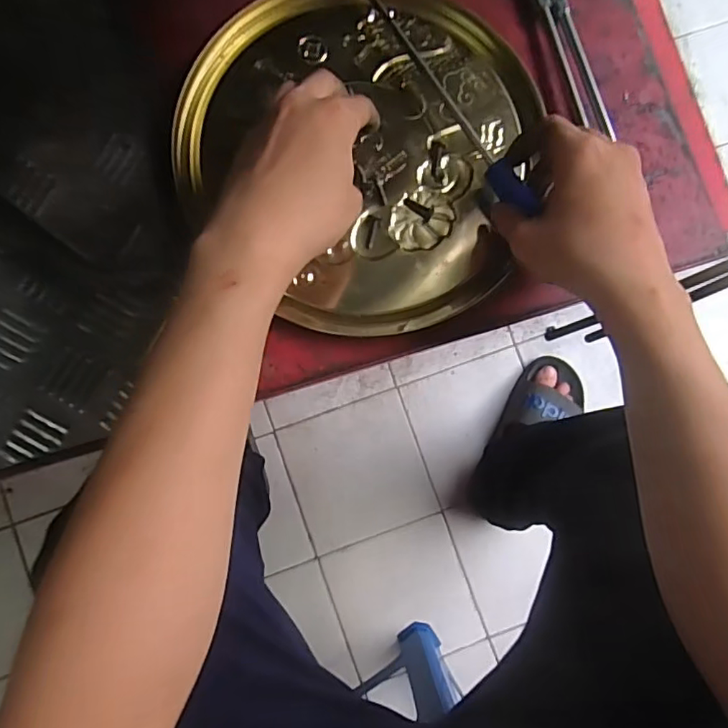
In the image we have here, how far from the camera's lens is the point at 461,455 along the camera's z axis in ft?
2.745

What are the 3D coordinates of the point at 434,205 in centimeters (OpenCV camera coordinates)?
(4.9, -11.2, 40.6)

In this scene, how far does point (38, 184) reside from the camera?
388 millimetres

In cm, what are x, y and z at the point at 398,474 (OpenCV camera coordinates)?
(5.2, 16.6, 83.5)

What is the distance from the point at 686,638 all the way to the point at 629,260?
213 millimetres

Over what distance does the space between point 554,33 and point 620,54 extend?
0.055 metres

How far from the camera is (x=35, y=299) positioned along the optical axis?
1.222ft

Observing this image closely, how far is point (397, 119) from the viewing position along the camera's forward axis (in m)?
0.411

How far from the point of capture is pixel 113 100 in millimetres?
390

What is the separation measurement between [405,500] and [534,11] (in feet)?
2.021

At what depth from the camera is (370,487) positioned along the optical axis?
0.832 meters

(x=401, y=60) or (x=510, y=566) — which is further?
(x=510, y=566)

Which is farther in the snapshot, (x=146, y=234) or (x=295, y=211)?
(x=146, y=234)

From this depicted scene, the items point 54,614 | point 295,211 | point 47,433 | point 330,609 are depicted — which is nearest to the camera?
point 54,614

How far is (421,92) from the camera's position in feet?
1.360

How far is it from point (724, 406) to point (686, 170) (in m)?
0.218

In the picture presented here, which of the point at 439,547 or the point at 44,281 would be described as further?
the point at 439,547

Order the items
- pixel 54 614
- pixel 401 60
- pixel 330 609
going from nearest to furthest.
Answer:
1. pixel 54 614
2. pixel 401 60
3. pixel 330 609

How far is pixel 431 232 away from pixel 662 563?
0.836 feet

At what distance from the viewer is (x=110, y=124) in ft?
1.284

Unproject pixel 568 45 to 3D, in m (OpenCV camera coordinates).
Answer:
(0.148, -0.231, 0.424)

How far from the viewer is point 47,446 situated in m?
0.367

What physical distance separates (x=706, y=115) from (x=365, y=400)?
0.703 meters
